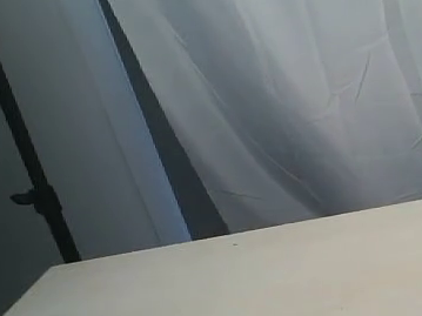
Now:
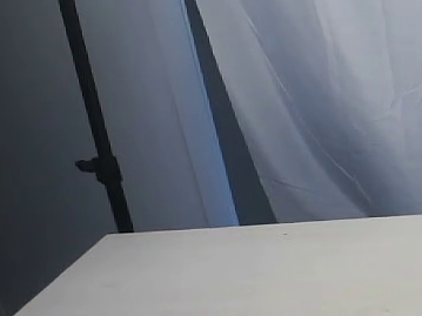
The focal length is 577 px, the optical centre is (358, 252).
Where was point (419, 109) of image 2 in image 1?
[355, 105]
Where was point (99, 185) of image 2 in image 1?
[38, 216]
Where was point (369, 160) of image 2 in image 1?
[314, 160]
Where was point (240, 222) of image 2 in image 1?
[192, 237]
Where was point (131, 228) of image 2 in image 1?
[77, 256]
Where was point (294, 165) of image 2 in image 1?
[239, 173]
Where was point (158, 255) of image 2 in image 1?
[105, 281]
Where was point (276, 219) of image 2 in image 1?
[229, 229]
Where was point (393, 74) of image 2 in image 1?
[325, 72]
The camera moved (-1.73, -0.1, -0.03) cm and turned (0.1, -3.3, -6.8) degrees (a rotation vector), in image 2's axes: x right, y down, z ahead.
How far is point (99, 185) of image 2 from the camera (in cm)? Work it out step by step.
Same point in image 1: (38, 216)
Lens distortion: too large to triangulate
Estimated depth: about 85.1 cm
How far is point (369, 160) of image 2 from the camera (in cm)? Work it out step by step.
Same point in image 1: (314, 160)
Lens distortion: small
With the camera's turn undone = (314, 160) rotated by (-0.1, 3.3, 6.8) degrees = (358, 159)
Disparity in x = 358 - 369 = -11 px
Pixels from centre = 358 - 358 = 0 px
Depth = (focal length * move right - pixels from centre * move ahead) / disparity = (577 * (-1.73) - 0 * (-0.03)) / (-11) = (-998.21 - 0) / (-11) = -998.21 / (-11) = 90.7 cm
